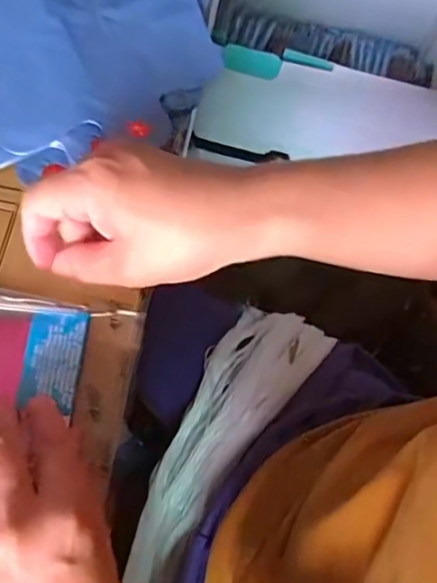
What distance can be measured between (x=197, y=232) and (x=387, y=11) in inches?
25.48

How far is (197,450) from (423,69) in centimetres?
56.3

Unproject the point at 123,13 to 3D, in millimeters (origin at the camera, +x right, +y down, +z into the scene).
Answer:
(-72, -198, 411)

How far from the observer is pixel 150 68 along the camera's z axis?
0.387 m

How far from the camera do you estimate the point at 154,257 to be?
0.268 meters

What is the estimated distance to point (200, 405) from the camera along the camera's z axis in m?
0.539

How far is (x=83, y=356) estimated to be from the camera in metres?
0.299

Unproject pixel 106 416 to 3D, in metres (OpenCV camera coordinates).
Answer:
(-0.064, 0.070, 0.295)

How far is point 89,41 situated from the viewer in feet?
1.261

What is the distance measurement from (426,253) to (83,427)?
21.2 centimetres

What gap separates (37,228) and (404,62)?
2.026 ft

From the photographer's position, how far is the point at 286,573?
312 mm

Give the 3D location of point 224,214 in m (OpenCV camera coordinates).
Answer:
(0.001, -0.035, 0.269)

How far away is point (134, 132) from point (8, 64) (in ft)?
0.333

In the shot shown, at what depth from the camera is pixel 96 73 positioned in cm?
37.2

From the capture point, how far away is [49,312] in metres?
0.300

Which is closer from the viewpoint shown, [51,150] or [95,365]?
[95,365]

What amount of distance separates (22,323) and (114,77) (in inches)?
7.17

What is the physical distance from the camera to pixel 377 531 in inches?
10.60
